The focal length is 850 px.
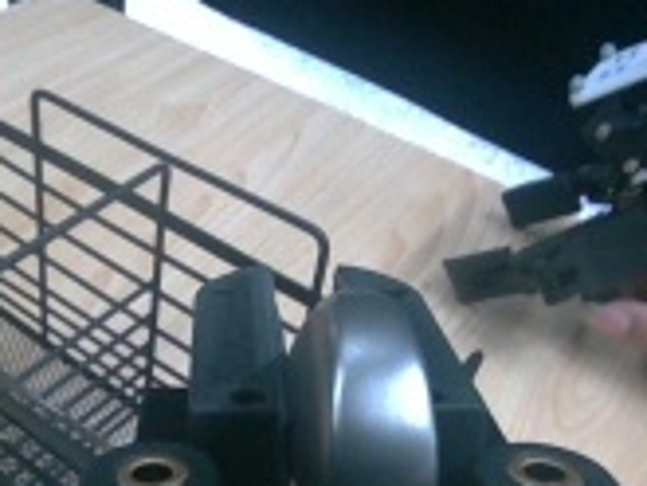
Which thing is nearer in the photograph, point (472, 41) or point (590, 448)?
point (590, 448)

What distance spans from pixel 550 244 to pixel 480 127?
3.492ft

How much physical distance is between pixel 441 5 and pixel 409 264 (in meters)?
0.997

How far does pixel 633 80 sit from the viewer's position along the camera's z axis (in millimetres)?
392

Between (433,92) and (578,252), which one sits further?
(433,92)

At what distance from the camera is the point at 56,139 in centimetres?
50.6

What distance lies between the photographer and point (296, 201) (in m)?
0.497

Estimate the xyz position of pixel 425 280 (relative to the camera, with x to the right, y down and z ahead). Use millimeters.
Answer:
(53, 21, 464)

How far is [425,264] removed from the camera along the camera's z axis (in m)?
0.474

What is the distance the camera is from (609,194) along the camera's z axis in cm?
42.7

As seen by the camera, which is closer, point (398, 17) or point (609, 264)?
point (609, 264)

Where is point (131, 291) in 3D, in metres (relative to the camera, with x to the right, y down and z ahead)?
(-0.095, 0.024, 0.413)

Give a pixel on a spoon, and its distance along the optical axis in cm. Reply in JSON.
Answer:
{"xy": [358, 433], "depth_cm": 7.8}

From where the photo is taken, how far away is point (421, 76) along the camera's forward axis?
1466 millimetres

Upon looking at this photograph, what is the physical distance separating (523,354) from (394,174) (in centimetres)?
15.3

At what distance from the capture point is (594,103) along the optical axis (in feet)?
1.313

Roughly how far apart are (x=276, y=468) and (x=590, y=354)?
0.385 meters

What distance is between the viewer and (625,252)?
0.396 m
